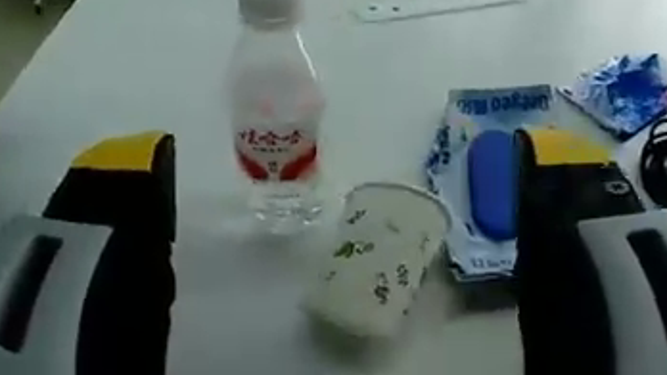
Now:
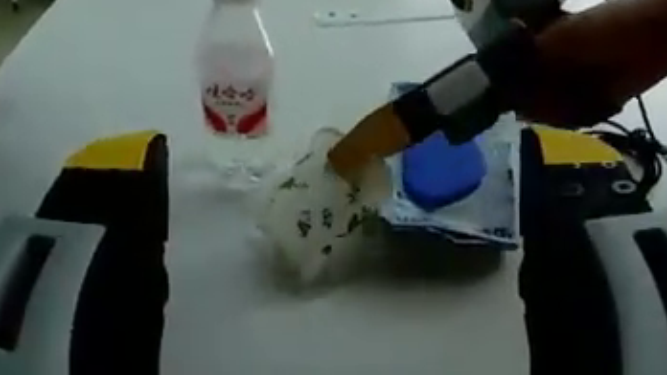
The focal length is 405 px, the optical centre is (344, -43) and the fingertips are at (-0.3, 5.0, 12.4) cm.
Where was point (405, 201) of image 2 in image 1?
[477, 238]
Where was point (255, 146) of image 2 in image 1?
[302, 187]
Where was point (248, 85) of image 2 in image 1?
[292, 127]
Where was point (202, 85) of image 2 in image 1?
[234, 127]
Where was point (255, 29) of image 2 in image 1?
[297, 54]
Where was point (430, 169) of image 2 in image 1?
[499, 194]
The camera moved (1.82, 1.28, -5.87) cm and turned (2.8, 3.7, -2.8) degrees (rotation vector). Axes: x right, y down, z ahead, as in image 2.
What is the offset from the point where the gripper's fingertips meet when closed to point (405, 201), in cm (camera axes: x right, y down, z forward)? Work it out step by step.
Match in image 1: (477, 238)
Lens distortion: too large to triangulate
Depth ≈ 26.6 cm
Right of the camera ≈ 4.6 cm
Down from the camera ≈ 18.7 cm
Offset = (right, down, depth) - fingertips = (4.6, 18.7, 26.6) - (-0.3, 5.0, 12.4) = (4.9, 13.7, 14.2) cm
Between the fingers? no
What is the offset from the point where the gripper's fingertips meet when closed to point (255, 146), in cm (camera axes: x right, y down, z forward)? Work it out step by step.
Match in image 1: (302, 187)
Lens distortion: too large to triangulate
Depth ≈ 26.0 cm
Right of the camera ≈ -6.3 cm
Down from the camera ≈ 13.4 cm
Offset = (right, down, depth) - fingertips = (-6.3, 13.4, 26.0) - (-0.3, 5.0, 12.4) = (-6.0, 8.4, 13.6) cm
Between the fingers? no
